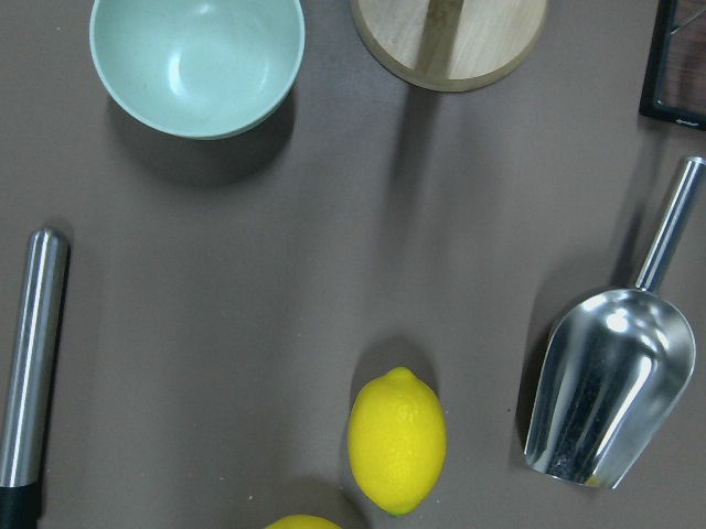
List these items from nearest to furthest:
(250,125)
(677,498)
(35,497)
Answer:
1. (250,125)
2. (35,497)
3. (677,498)

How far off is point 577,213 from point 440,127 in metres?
0.121

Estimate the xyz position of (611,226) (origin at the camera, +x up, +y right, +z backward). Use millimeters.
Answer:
(27, 194, -384)

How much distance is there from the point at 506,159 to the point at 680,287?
0.163 m

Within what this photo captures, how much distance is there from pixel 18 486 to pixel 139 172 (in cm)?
22.7

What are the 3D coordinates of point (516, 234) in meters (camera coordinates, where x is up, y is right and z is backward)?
(0.021, 0.121, -0.381)

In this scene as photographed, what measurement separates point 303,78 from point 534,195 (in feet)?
0.634

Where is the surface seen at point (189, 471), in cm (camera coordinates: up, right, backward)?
(-14.8, -11.7, -36.2)

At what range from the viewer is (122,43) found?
0.339 metres

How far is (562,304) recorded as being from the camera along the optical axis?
0.379 meters

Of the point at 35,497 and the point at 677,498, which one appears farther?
the point at 677,498

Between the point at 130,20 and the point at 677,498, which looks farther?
the point at 677,498

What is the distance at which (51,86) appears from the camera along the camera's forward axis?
371 mm

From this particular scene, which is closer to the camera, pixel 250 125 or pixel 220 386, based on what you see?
pixel 250 125

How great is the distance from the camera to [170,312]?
0.367 metres

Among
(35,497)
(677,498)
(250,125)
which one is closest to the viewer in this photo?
(250,125)

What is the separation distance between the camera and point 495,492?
371 mm

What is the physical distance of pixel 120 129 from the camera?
37.1cm

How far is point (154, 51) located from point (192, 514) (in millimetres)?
329

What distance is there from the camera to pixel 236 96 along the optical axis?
37.2cm

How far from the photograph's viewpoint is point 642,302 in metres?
0.341

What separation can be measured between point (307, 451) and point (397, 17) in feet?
1.060

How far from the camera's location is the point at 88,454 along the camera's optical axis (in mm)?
360
